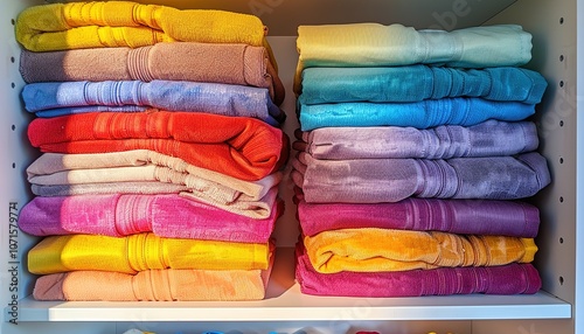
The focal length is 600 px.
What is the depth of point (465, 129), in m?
0.81
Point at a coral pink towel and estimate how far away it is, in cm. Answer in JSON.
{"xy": [143, 218], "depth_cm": 76.5}
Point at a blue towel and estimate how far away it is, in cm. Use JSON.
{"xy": [155, 97], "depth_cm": 77.6}
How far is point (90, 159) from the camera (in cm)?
78.4
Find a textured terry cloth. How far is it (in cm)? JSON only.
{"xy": [158, 65], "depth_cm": 77.5}
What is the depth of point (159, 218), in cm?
75.7
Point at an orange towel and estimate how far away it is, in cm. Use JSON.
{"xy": [171, 138], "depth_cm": 77.9}
